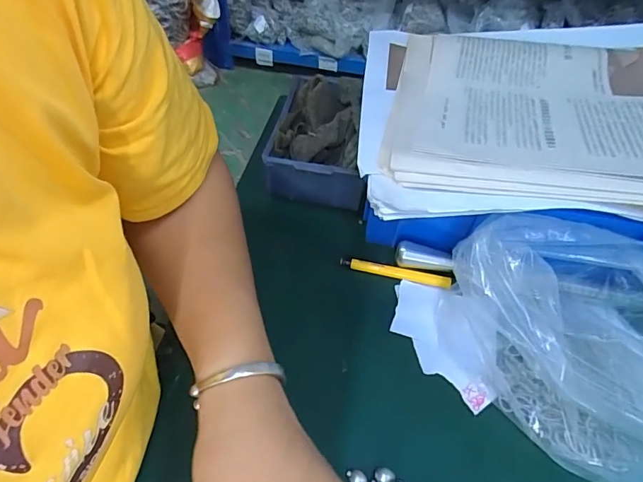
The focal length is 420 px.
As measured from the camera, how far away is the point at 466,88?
1.150ft

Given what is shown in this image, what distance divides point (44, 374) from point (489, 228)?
269mm

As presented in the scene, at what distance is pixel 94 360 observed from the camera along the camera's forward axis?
0.559 ft

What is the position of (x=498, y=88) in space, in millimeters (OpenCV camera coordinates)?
(139, -121, 350)

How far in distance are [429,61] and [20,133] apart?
33.4cm

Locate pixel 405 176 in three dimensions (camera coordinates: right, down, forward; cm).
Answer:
(5.6, -4.4, 29.0)

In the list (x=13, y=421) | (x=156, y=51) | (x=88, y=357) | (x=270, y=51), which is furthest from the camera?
(x=270, y=51)

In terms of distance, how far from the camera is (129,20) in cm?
17.7

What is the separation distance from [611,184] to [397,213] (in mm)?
125

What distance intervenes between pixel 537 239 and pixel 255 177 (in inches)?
10.03

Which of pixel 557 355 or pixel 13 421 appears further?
pixel 557 355

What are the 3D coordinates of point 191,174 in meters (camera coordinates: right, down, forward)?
(-0.078, -0.039, 0.246)

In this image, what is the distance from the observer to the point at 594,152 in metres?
0.29

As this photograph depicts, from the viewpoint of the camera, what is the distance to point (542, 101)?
1.110 feet

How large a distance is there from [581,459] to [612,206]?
0.16m

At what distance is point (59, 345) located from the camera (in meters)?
0.16

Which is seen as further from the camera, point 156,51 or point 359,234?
point 359,234

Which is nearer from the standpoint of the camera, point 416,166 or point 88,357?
point 88,357

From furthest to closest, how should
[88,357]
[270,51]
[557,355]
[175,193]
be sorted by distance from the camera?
[270,51], [557,355], [175,193], [88,357]

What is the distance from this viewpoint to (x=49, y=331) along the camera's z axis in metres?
0.15

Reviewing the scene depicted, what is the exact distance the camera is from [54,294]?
0.15m

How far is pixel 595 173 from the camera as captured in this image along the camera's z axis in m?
0.27

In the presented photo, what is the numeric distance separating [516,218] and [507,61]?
153 millimetres
